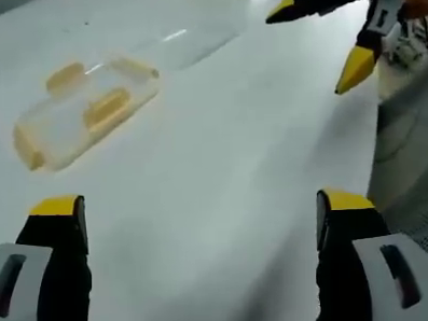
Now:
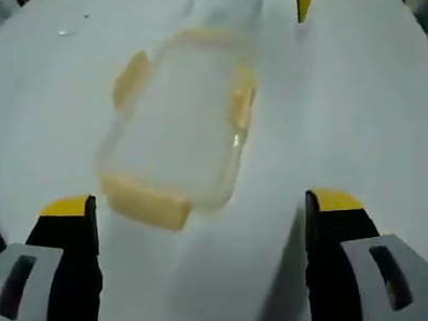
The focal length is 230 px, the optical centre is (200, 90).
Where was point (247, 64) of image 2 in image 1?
[143, 95]
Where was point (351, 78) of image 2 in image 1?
[219, 136]
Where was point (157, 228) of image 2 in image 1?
[23, 162]
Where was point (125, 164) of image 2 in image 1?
[35, 124]
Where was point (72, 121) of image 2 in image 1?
[29, 90]
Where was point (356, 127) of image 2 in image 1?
[180, 174]
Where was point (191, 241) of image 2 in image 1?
[31, 177]
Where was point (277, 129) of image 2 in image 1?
[119, 144]
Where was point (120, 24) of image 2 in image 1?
[100, 37]
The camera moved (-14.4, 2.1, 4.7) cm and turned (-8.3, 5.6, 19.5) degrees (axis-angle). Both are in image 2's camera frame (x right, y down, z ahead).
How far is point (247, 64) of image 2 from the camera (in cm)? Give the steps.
Same point in image 1: (143, 95)
Lens distortion: small
Corrected for the turn = (143, 95) rotated by (8.3, -5.6, -19.5) degrees = (118, 85)
Parallax in x = 118 - 247 = -129 px
Pixels from centre = 118 - 200 = -82 px
Depth = (focal length * move right - pixels from centre * move ahead) / parallax = (230 * (-14.4) - (-82) * 4.7) / (-129) = (-3312 - (-385.4)) / (-129) = -2926.6 / (-129) = 22.7 cm
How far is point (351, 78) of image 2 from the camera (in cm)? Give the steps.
Same point in image 1: (219, 136)
Lens distortion: too large to triangulate
Depth by eye: about 19.1 cm
